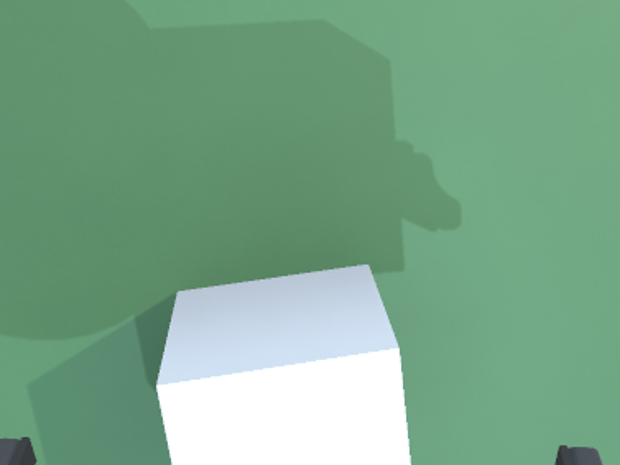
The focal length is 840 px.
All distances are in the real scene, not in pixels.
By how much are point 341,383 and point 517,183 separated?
65 millimetres

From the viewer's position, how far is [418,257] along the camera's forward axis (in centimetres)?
18.7

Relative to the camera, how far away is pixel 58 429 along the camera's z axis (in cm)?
19.4

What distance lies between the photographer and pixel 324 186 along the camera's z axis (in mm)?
180

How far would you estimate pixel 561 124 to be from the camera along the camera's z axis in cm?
17.9

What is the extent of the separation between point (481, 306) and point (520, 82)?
0.052 m

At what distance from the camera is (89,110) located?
172mm

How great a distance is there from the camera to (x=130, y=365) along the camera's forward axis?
0.626ft

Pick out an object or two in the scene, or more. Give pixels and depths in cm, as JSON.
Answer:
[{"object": "cube", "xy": [286, 393], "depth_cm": 14.8}]

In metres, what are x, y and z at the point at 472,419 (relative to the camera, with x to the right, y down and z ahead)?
(0.039, 0.045, 0.201)

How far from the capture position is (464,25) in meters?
0.171

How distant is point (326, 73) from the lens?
0.173 metres

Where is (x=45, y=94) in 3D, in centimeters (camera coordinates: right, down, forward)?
(-5.2, -2.7, 17.1)
